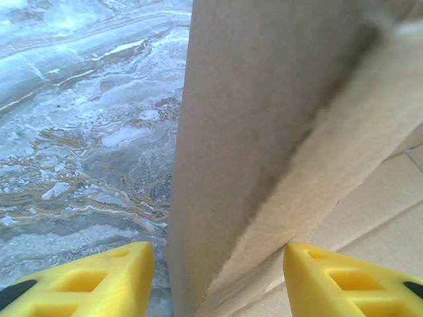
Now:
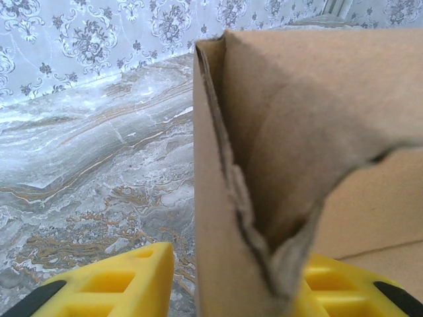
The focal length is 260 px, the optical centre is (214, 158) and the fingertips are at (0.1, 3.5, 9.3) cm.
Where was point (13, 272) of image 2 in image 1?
out of view
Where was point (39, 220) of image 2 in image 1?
out of view
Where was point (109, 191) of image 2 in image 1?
[35, 133]
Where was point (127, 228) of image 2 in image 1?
[65, 172]
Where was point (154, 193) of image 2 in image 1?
[92, 135]
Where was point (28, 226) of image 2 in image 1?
out of view
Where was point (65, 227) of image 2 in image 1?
out of view
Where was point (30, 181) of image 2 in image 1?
out of view
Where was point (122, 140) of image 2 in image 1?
[43, 78]
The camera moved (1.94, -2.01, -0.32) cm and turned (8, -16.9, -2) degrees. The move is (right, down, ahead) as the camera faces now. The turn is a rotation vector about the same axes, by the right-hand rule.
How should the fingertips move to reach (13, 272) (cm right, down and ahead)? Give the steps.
In image 1: out of view, so can't triangulate
Depth by eye ≈ 16.7 cm
Right of the camera ≈ -13.1 cm
Down from the camera ≈ 7.4 cm
From the fingertips = (right, down, depth) - fingertips = (-13.1, 7.4, 16.7) - (0.1, 3.5, 9.3) = (-13.2, 3.9, 7.4) cm
Between the fingers? no
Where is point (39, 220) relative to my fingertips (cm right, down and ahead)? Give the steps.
In image 1: out of view, so can't triangulate
Depth by eye ≈ 19.1 cm
Right of the camera ≈ -13.0 cm
Down from the camera ≈ 4.6 cm
From the fingertips = (right, down, depth) - fingertips = (-13.0, 4.6, 19.1) - (0.1, 3.5, 9.3) = (-13.1, 1.1, 9.8) cm
Between the fingers? no
